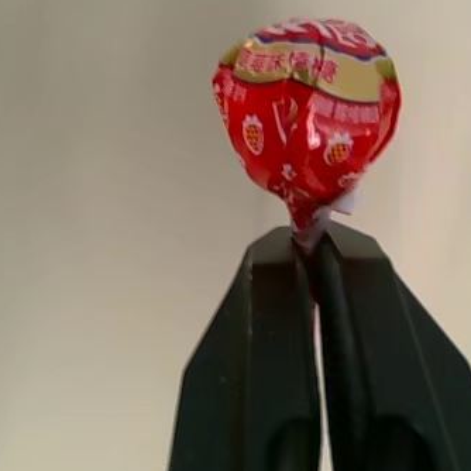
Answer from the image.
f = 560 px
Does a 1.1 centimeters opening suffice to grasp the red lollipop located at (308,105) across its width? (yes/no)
no

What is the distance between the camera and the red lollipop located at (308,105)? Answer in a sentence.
The estimated depth of the red lollipop located at (308,105) from the camera is 8.1 centimeters.

